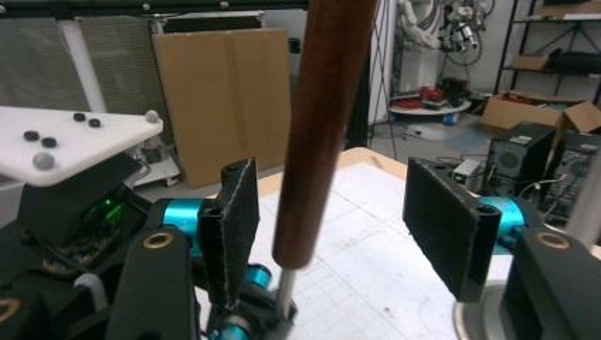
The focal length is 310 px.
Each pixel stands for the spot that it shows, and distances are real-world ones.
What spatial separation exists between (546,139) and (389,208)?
1566 millimetres

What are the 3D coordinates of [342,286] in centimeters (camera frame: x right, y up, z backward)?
(5.1, -14.3, -37.4)

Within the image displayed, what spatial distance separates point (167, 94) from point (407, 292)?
1.829 m

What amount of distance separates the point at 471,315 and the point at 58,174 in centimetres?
37.4

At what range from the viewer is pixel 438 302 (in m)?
0.346

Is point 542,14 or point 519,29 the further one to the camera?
point 519,29

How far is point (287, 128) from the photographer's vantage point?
218.0 cm

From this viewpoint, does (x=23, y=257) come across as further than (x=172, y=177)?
No

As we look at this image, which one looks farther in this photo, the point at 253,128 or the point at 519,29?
the point at 519,29

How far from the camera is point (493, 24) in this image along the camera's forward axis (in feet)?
10.085

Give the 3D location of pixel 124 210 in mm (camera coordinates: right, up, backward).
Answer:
(-94, -22, -164)

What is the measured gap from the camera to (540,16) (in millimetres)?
2804

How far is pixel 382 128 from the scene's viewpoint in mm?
2924

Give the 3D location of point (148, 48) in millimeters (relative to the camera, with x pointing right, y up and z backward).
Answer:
(-1142, 907, -2299)

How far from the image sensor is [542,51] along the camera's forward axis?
2.950m

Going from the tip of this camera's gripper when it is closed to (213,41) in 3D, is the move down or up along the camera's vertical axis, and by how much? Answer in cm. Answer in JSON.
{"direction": "up", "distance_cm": 75.3}

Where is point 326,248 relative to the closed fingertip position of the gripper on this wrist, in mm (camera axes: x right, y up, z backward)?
(29, -106, -326)

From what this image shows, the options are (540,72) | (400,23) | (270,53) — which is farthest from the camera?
(540,72)

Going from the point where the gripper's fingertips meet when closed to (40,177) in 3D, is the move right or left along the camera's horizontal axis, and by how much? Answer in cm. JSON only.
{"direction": "left", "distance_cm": 10.2}

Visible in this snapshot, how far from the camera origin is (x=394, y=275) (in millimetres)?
387

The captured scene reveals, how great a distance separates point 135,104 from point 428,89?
263.9cm

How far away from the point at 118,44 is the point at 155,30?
1.642 feet

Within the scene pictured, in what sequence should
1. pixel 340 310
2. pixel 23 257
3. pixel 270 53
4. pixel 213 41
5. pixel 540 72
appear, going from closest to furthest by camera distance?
pixel 23 257, pixel 340 310, pixel 213 41, pixel 270 53, pixel 540 72

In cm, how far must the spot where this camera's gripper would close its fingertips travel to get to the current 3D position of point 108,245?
11.0

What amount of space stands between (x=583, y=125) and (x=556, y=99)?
49.0cm

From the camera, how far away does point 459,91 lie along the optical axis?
321.2 centimetres

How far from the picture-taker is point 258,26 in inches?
80.39
